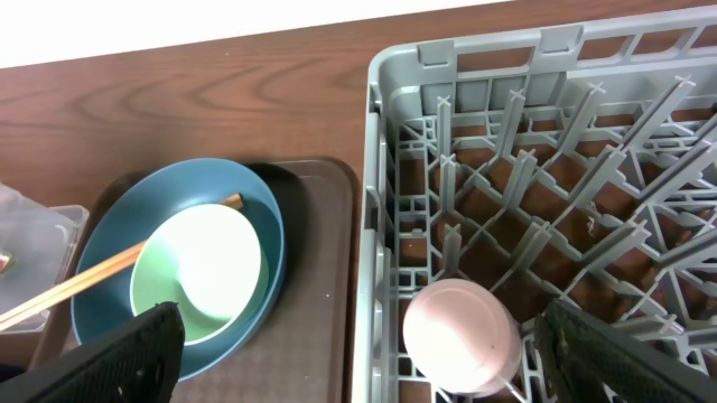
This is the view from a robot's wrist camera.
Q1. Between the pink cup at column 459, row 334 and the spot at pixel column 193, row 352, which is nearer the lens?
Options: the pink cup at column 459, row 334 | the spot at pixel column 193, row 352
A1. the pink cup at column 459, row 334

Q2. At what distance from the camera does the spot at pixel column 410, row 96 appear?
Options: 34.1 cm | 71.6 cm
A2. 34.1 cm

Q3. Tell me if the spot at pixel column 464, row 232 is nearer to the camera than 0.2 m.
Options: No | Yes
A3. No

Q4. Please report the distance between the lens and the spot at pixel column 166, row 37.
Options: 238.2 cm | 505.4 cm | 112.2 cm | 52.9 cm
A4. 52.9 cm

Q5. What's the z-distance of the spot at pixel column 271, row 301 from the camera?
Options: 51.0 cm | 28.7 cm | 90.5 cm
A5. 28.7 cm

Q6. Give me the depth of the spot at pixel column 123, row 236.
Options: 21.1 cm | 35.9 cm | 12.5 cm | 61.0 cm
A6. 35.9 cm

